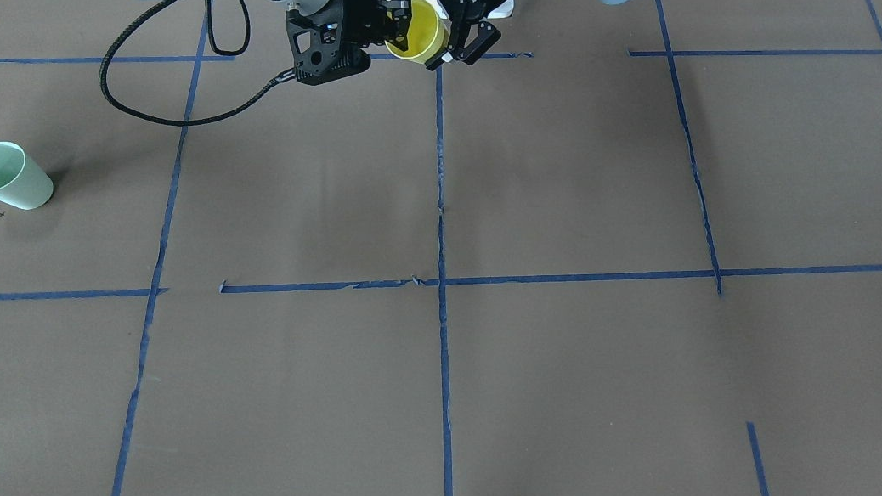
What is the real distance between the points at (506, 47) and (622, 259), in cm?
42.0
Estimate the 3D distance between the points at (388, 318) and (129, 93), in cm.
56.7
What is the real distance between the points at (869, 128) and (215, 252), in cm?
105.3
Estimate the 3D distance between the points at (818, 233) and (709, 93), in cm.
28.4
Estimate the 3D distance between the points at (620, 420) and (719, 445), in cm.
12.7
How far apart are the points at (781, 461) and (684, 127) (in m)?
0.507
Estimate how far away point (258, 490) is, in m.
0.719
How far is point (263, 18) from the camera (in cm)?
101.3
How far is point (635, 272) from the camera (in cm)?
85.1
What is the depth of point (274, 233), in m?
0.853
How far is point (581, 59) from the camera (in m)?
1.008
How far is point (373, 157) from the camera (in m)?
0.915
